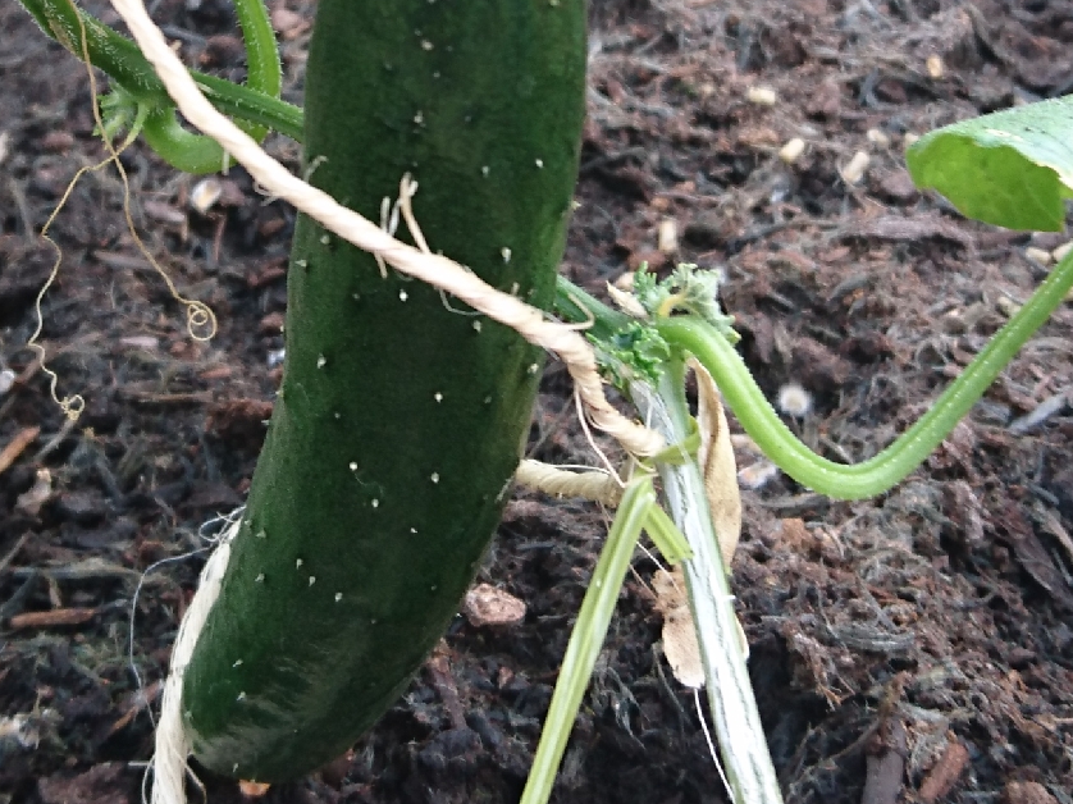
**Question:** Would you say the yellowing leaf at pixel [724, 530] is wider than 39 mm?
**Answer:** no

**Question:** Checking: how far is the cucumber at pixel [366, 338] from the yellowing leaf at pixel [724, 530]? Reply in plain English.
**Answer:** Around 92 mm.

